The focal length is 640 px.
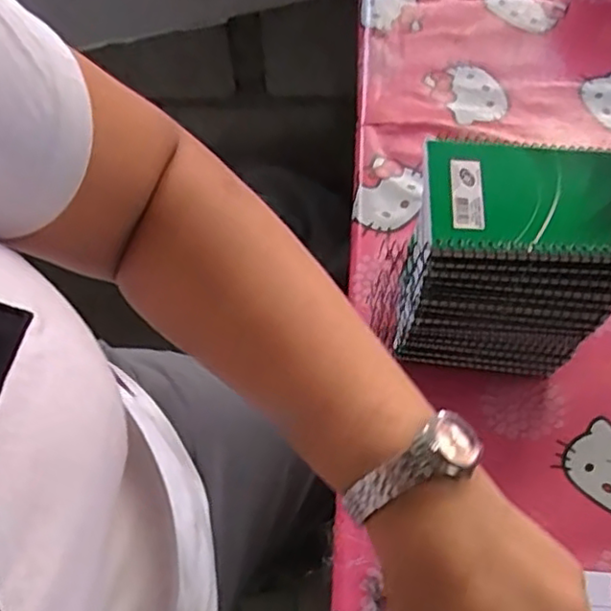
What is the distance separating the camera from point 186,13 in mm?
1082

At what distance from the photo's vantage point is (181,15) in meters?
1.08

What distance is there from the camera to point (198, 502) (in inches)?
17.60

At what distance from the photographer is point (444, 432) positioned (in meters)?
0.27

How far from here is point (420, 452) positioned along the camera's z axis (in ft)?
0.84

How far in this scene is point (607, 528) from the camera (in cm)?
44.9

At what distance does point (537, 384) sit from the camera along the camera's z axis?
19.71 inches

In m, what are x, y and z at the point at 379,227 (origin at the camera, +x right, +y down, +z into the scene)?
(0.072, -0.065, 0.591)

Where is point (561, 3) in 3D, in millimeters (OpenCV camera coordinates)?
(283, -319, 718)

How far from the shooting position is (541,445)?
18.98 inches

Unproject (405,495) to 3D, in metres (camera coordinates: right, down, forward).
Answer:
(0.042, 0.080, 0.252)

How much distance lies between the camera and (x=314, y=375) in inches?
11.01

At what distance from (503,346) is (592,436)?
10.9 centimetres
